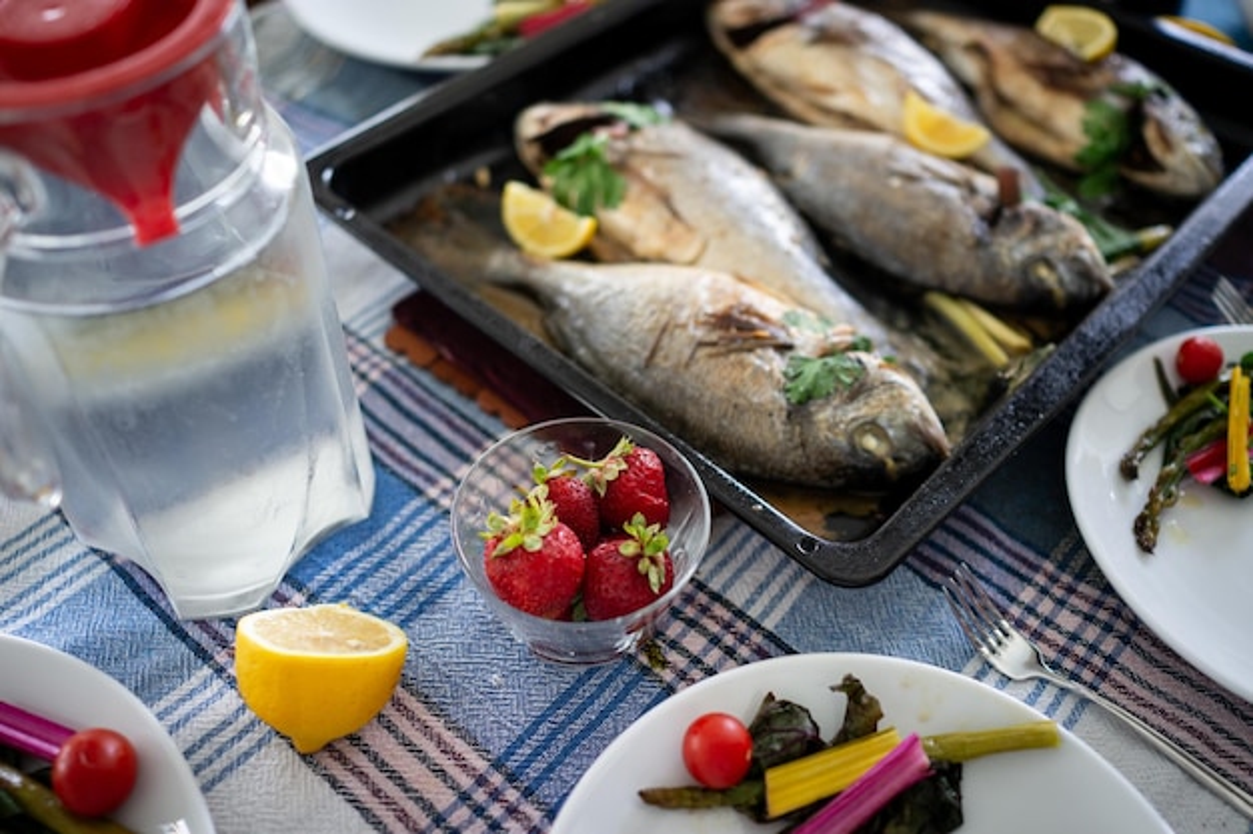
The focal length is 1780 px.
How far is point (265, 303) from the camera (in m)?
0.61
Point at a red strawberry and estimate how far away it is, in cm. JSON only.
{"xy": [533, 559], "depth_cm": 62.0}
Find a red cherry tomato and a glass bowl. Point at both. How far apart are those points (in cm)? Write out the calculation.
Red cherry tomato: pixel (95, 771), depth ≈ 58.9 cm
Glass bowl: pixel (517, 475), depth ≈ 69.8 cm
Difference in the image plane ≈ 16.3 cm
Depth difference = 69.8 − 58.9 = 10.9 cm
Straight-line distance = √(difference in the image plane² + depth difference²) = √(16.3² + 10.9²) = 19.6 cm
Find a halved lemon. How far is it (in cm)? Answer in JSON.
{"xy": [317, 671], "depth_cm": 61.7}
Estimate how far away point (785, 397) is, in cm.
73.9
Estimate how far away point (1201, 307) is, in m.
0.84
